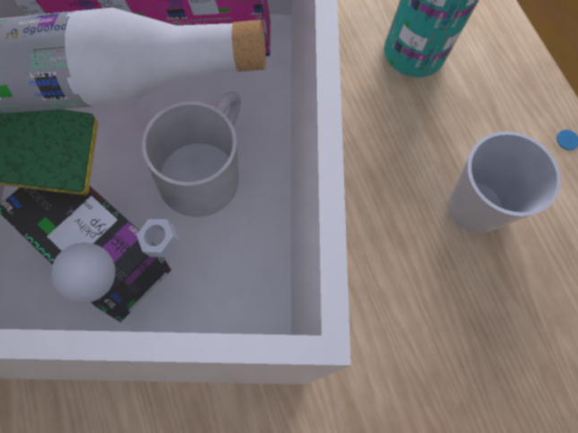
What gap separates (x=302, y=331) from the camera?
0.349 m

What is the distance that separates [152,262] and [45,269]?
121 millimetres

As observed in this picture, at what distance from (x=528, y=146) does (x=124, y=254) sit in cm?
34.7

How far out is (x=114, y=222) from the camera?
40.3cm

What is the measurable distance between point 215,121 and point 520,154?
0.269m

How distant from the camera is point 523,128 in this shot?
54.8cm

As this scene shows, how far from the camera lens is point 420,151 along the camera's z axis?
53.2 centimetres

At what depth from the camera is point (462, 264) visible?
493mm

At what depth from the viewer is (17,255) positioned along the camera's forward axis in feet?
1.530

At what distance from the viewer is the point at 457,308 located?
479mm

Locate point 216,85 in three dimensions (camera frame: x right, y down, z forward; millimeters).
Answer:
(-75, -136, 540)

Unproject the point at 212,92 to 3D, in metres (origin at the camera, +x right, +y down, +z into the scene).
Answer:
(-0.079, -0.128, 0.537)

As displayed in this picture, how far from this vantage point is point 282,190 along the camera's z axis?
19.86 inches

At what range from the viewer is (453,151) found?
1.751 ft

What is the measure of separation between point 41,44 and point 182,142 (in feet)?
0.657

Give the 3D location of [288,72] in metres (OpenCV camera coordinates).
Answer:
(-0.001, -0.151, 0.551)

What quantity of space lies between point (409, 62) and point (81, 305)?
1.287 ft

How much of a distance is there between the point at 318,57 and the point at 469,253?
28.0 cm
